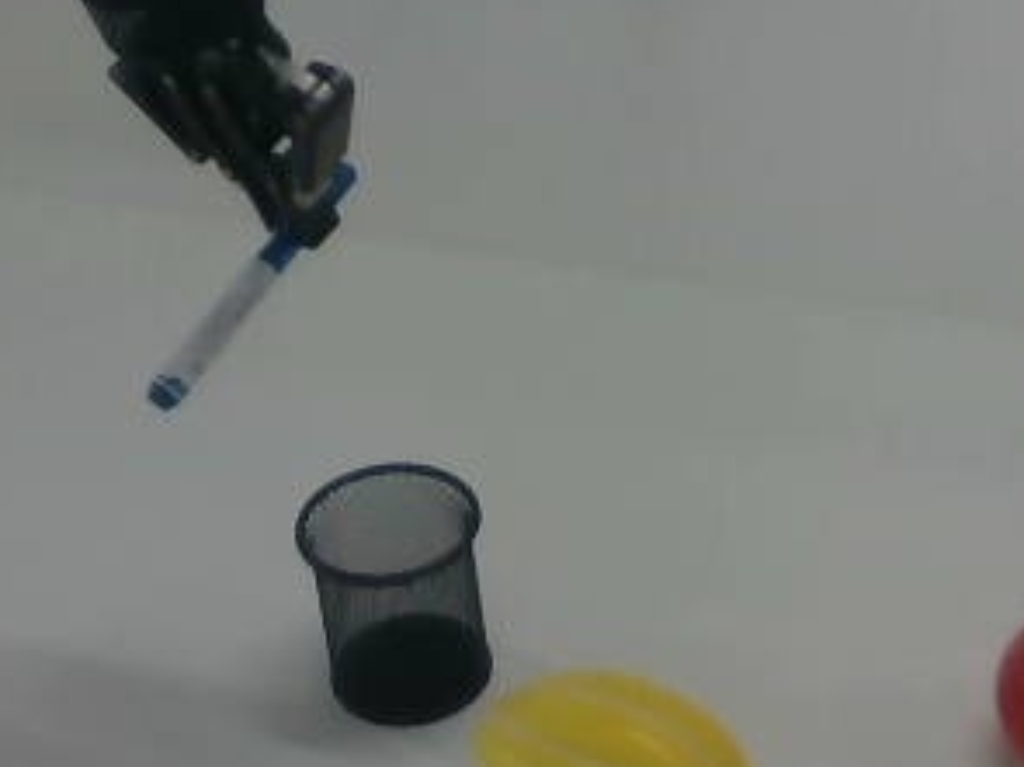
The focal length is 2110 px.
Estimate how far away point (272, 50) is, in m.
0.858
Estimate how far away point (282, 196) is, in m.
0.918
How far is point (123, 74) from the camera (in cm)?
92.4
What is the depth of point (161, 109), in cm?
92.7
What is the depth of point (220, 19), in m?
0.836
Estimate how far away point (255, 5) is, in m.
0.846
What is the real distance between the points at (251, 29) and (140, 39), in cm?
4.5
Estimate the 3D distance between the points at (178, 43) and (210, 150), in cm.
10.3
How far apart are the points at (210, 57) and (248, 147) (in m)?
0.045
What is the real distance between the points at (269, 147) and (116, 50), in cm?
8.0
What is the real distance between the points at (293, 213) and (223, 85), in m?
0.079
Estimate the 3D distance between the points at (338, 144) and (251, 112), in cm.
4.0
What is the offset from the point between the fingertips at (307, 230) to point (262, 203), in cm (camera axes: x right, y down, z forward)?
-2.0, -1.2, -1.4
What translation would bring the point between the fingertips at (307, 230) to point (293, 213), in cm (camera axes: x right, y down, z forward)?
-0.6, -0.6, -2.8
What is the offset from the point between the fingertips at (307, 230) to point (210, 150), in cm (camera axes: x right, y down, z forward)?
-4.3, -3.4, -1.8
